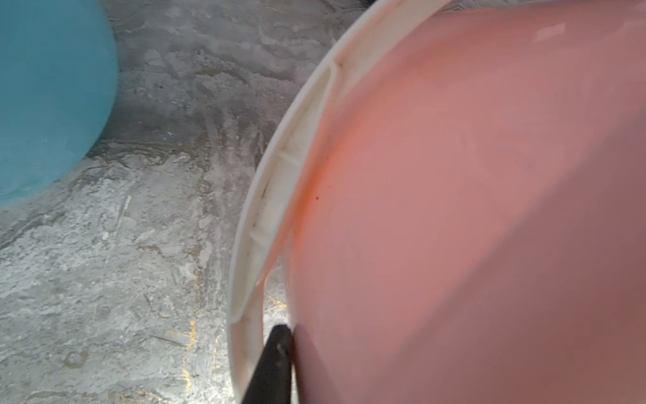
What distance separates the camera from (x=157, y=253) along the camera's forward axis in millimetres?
232

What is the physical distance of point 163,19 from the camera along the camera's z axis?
0.751ft

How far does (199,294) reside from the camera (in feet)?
0.79

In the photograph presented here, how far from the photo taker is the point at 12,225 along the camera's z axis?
0.684ft

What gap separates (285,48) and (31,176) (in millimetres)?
190

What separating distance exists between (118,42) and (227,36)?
7.9 cm

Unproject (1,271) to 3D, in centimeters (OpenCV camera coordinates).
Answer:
(-21.3, 4.2, 20.8)

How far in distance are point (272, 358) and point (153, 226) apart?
185 mm

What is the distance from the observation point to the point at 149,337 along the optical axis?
0.760ft

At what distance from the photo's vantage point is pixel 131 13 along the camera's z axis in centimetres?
22.3

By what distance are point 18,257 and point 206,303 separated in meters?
0.13

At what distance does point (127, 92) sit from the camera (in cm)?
22.4

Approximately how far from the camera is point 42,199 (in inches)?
8.34

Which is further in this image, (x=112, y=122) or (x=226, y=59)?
(x=226, y=59)

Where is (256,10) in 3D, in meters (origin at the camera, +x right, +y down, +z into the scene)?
(-0.055, -0.149, 0.248)

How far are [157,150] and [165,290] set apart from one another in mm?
96

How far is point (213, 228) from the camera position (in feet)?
0.80

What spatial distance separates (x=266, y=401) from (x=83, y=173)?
22.1cm

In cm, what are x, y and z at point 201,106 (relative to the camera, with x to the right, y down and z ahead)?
(-9.5, -7.0, 23.8)
